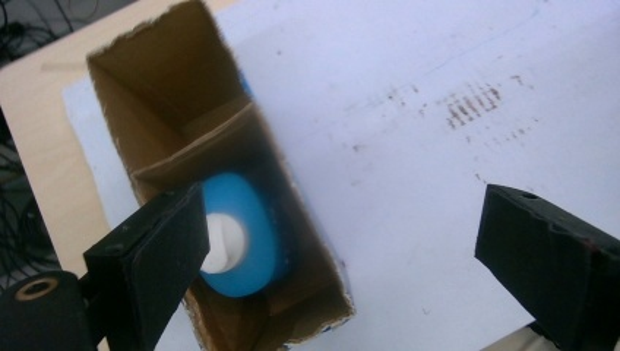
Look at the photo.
Q: Give the 3D distance separating the spot at (43,68) and the spot at (356,290).
A: That's roughly 0.496 metres.
Q: Is the spot at (43,68) further back in the scene than the spot at (285,300)?
A: yes
Q: Is the spot at (262,165) further away from the camera than the spot at (91,130)?
A: no
Q: Which has more distance from the camera: the spot at (101,296) or the spot at (356,290)?
A: That's the spot at (356,290).
